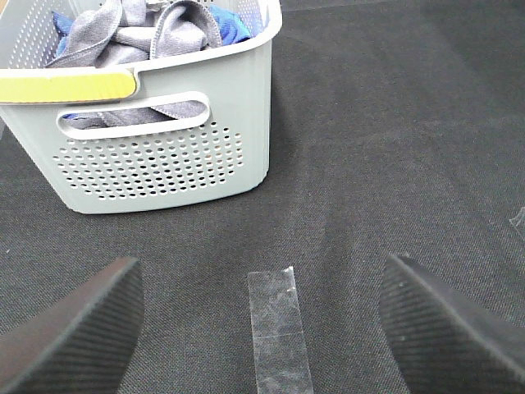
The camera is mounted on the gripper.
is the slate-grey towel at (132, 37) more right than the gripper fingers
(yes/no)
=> No.
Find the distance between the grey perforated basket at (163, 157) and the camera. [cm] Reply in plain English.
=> Depth: 37.3 cm.
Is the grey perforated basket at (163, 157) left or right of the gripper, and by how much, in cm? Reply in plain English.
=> That's 8.6 cm left.
